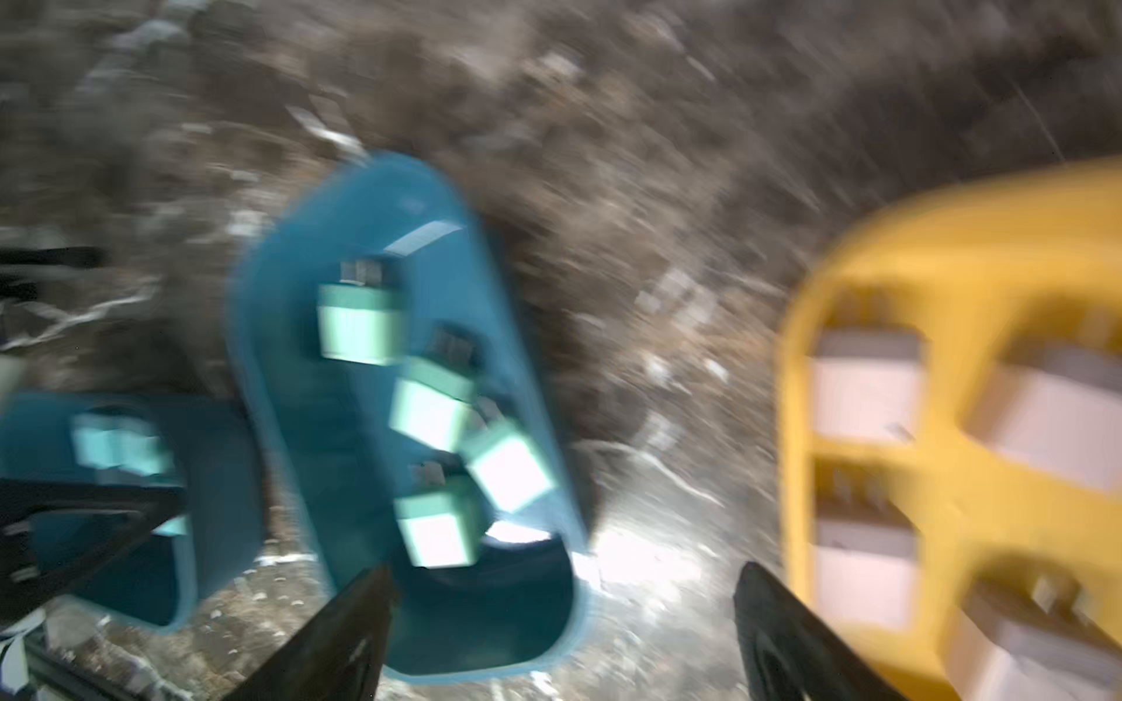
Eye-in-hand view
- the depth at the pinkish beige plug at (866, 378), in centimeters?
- 16.1 centimeters
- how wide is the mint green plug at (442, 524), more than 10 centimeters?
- no
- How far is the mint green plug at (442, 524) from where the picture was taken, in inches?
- 9.4 inches
